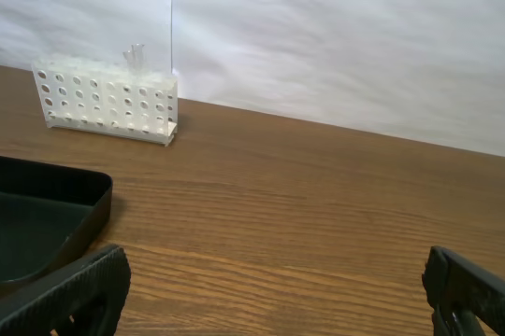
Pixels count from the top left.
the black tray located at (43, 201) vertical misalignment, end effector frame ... down by 4.2 inches
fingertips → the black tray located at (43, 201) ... 13.1 inches
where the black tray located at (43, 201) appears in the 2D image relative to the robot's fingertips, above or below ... above
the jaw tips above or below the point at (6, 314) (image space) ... above
